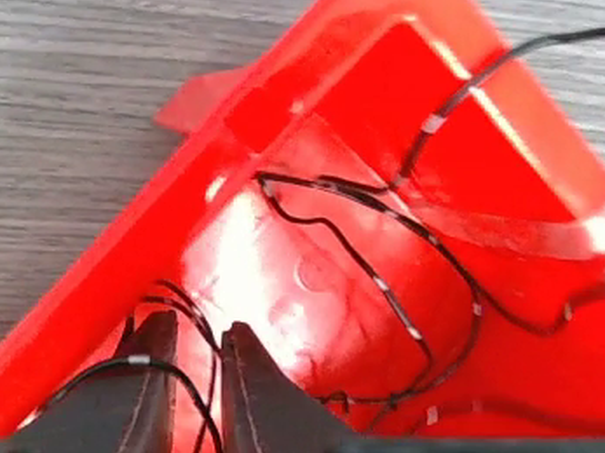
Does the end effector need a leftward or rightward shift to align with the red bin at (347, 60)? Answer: right
